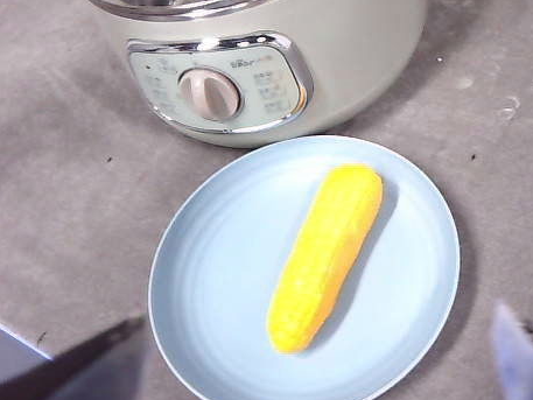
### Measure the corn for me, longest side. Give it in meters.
0.132 m

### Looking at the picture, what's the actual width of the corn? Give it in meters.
0.038 m

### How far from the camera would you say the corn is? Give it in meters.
0.314 m

